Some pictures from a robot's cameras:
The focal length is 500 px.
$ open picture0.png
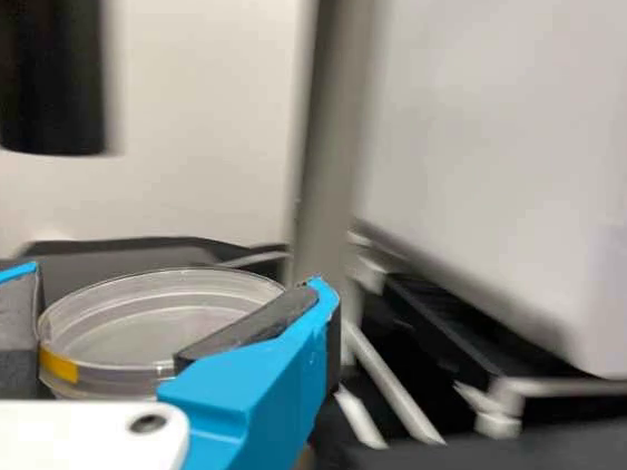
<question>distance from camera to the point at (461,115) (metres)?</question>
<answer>Approximately 0.32 metres.</answer>
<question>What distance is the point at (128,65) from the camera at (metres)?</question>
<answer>Approximately 0.86 metres.</answer>
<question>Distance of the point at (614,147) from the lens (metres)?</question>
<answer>Approximately 0.23 metres.</answer>
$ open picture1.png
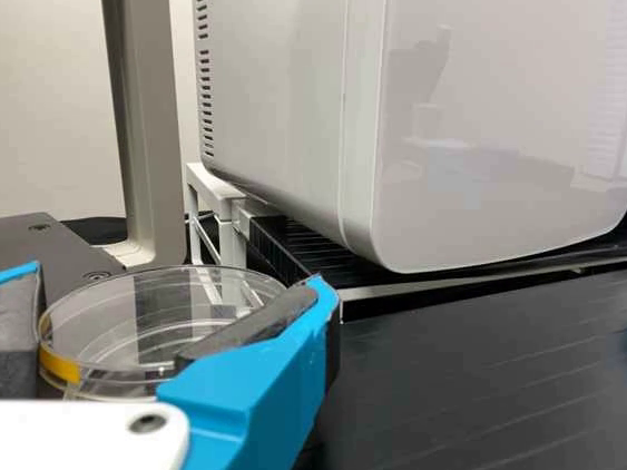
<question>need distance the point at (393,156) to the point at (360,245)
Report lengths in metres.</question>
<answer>Approximately 0.06 metres.</answer>
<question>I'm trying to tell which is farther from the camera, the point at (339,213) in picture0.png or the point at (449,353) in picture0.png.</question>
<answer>The point at (449,353) in picture0.png.</answer>
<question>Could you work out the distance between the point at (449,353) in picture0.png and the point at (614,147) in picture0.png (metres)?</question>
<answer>Approximately 0.16 metres.</answer>
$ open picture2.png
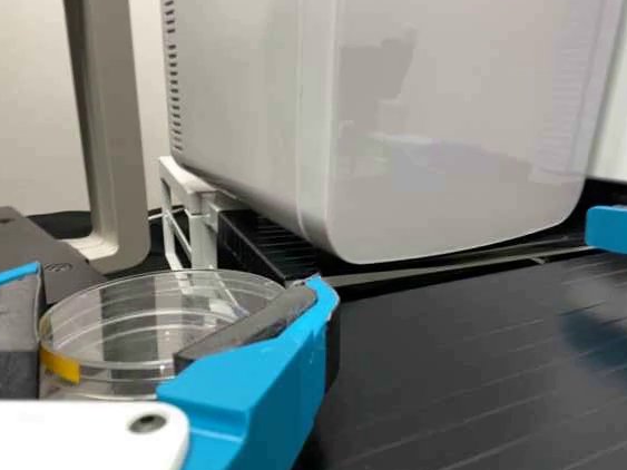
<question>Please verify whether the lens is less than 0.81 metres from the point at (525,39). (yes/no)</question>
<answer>Yes.</answer>
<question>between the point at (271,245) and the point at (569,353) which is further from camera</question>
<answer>The point at (271,245).</answer>
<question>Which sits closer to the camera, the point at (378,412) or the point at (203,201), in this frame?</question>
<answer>The point at (378,412).</answer>
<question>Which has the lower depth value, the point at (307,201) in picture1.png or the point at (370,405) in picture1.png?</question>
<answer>The point at (370,405) in picture1.png.</answer>
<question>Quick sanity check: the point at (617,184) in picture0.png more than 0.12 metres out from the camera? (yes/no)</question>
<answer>Yes.</answer>
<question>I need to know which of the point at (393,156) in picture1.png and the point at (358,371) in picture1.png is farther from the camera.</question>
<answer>The point at (393,156) in picture1.png.</answer>
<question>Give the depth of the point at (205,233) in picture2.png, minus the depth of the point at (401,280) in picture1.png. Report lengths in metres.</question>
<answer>0.22 metres.</answer>
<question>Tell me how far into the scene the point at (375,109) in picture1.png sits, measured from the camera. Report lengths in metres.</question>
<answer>Approximately 0.26 metres.</answer>
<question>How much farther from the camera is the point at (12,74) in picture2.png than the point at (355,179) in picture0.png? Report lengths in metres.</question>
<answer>0.58 metres.</answer>
